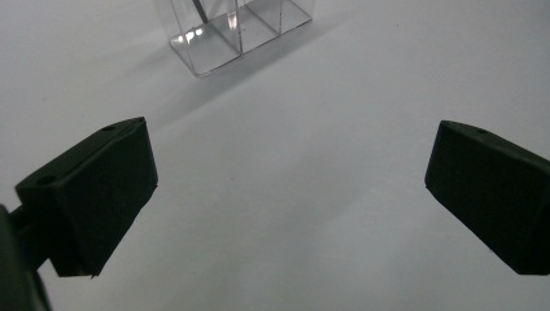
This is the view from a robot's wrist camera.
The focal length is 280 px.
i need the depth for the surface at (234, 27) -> about 21.4 centimetres
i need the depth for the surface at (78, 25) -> about 26.1 centimetres
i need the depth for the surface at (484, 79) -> about 23.5 centimetres
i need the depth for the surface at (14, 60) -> about 23.8 centimetres
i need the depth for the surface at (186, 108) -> about 21.7 centimetres
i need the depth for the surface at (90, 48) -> about 24.7 centimetres
